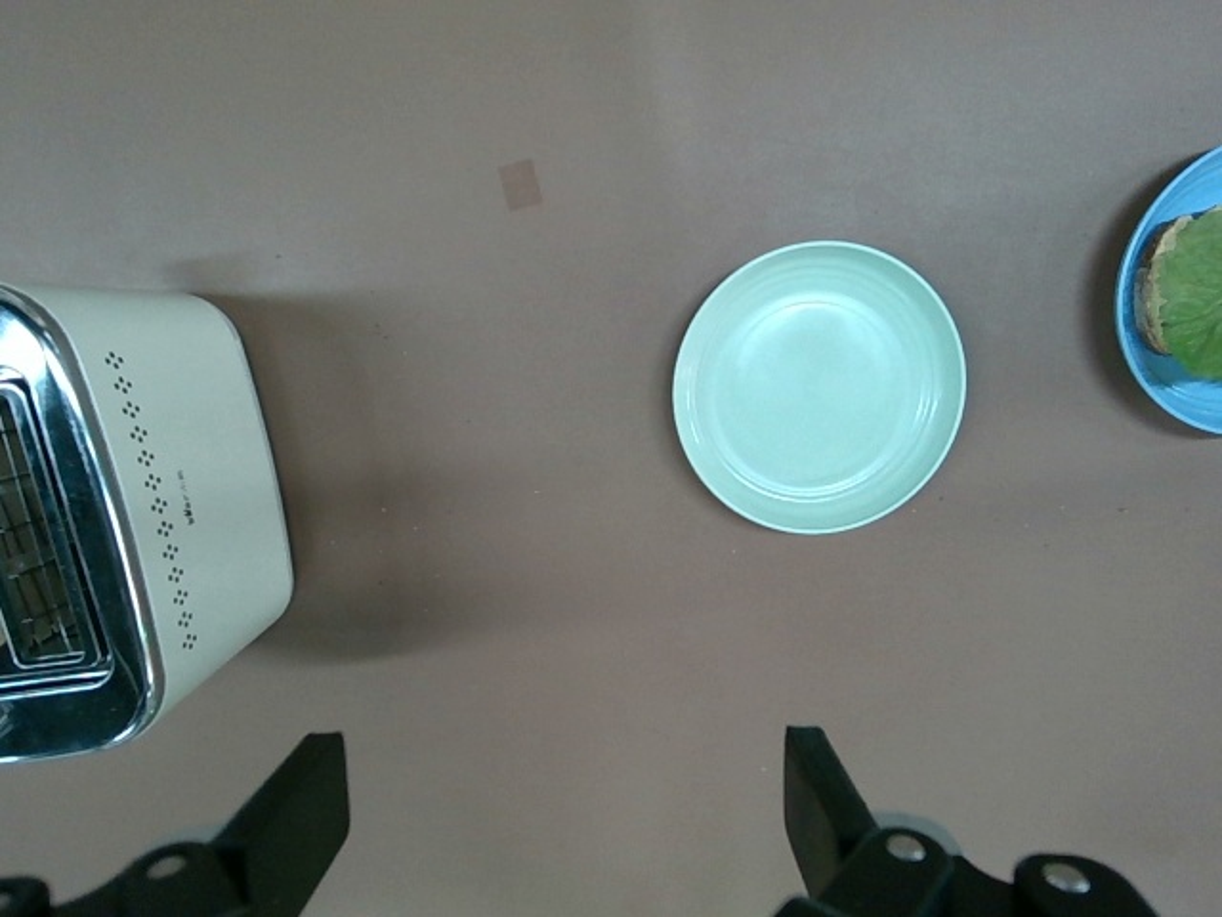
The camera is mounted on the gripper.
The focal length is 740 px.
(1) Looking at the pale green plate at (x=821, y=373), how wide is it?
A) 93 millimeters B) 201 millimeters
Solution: B
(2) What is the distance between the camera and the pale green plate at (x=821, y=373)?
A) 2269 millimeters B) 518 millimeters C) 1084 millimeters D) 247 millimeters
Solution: B
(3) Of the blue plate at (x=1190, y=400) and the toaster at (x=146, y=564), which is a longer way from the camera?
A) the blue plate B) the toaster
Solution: A
